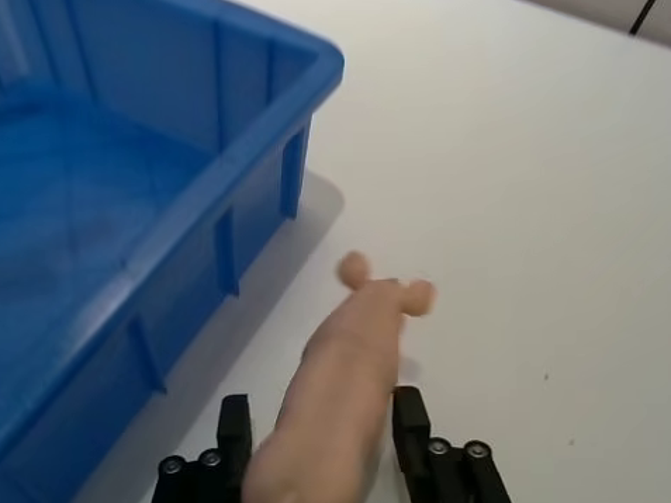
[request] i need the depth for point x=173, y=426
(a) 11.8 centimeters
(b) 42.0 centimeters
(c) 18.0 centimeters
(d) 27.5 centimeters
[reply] (c)
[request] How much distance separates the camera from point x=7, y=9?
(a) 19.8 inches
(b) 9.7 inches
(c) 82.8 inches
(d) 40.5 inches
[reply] (b)
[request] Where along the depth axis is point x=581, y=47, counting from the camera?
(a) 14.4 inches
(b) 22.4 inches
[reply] (a)
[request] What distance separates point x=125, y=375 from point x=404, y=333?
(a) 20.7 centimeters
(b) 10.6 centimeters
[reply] (b)
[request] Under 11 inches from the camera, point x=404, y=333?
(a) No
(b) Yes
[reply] (b)
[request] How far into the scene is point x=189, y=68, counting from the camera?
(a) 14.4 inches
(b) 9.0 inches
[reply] (b)
